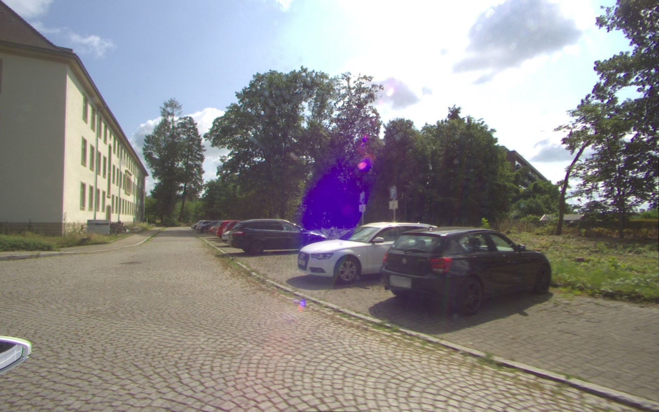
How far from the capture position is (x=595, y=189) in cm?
3142

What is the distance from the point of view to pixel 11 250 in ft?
47.5

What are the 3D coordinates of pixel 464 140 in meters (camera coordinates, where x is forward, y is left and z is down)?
(44.49, -17.78, -9.05)

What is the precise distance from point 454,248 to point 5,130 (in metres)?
28.8

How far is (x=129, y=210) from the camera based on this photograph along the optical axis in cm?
5524

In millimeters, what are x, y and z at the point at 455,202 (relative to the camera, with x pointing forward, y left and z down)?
(45610, -16950, -1301)

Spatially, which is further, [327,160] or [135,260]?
[327,160]

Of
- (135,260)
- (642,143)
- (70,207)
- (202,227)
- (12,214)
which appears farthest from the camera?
(202,227)

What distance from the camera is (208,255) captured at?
1450 cm

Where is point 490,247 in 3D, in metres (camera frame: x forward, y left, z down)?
(6.43, -3.06, 0.65)

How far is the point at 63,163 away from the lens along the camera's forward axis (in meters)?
23.1

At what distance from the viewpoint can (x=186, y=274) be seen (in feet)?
29.9

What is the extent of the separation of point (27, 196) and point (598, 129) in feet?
152

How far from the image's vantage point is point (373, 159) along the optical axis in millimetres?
62217

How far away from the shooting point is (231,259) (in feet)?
43.4

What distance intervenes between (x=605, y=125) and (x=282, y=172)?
122ft

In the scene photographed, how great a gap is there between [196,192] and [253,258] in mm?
70328

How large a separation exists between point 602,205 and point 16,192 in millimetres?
47322

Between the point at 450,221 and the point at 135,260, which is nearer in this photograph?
the point at 135,260

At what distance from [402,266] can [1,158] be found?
91.2 feet

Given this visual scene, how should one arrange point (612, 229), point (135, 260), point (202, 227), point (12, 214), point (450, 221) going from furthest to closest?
point (450, 221) → point (202, 227) → point (612, 229) → point (12, 214) → point (135, 260)

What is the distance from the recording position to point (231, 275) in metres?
9.34

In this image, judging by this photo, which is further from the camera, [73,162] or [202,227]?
[202,227]
